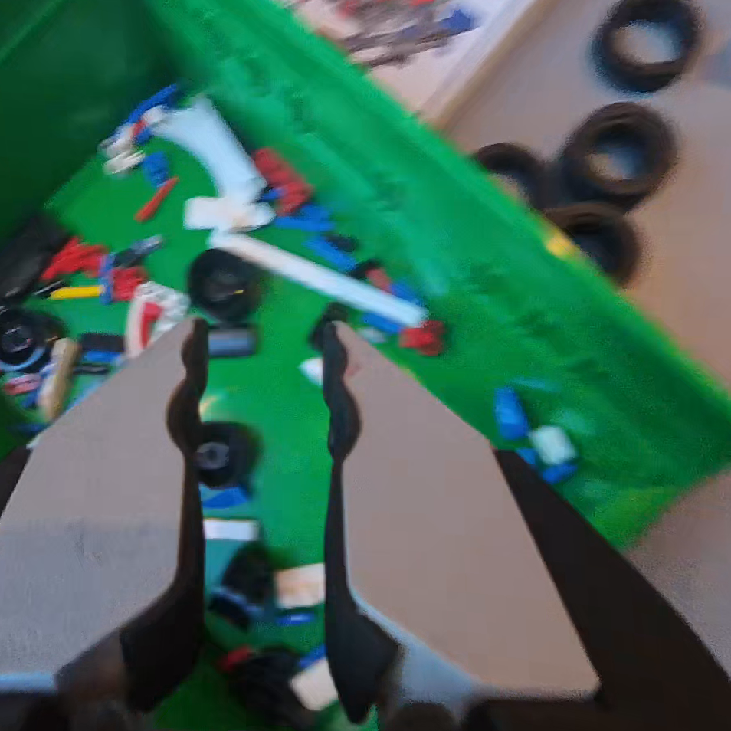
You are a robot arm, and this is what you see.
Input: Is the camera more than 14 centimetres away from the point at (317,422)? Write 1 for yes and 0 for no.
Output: 1
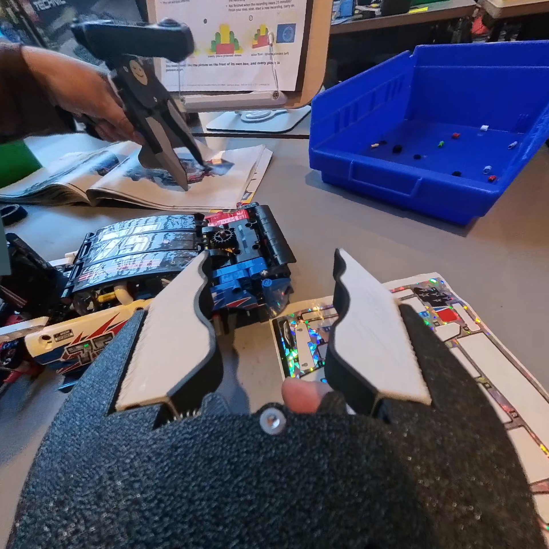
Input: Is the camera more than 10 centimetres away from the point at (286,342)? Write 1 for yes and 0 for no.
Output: 1
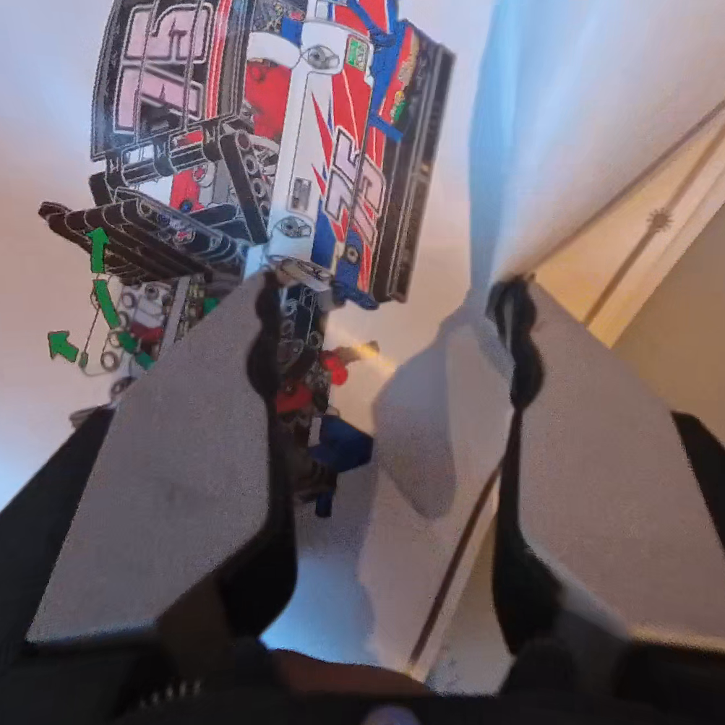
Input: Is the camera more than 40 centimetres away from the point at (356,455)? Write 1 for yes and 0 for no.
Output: 0
